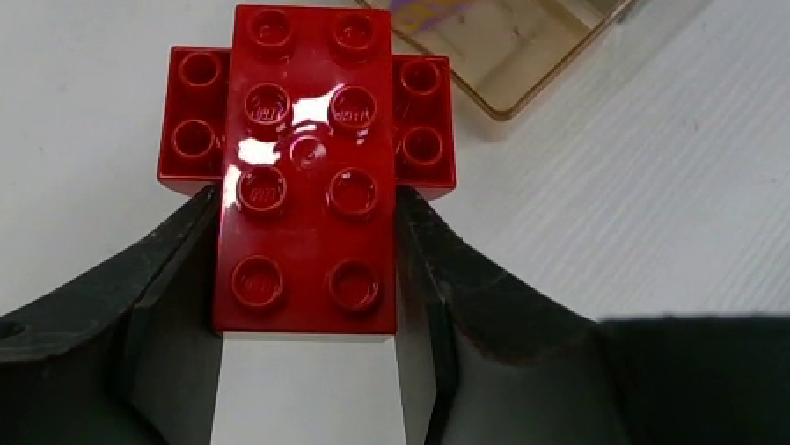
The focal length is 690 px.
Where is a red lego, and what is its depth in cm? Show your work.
Position in the image: (307, 118)
Opposite edges: (303, 331), (309, 7)
Apparent size = √((309 − 303)² + (331 − 7)²) = 324 px
Physical size ≈ 6.3 cm
Depth = focal length × physical size / apparent size = 690 × 6.3 / 324 = 13.4 cm
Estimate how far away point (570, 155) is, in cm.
31.0
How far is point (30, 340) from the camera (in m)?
0.07
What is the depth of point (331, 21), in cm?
13.6
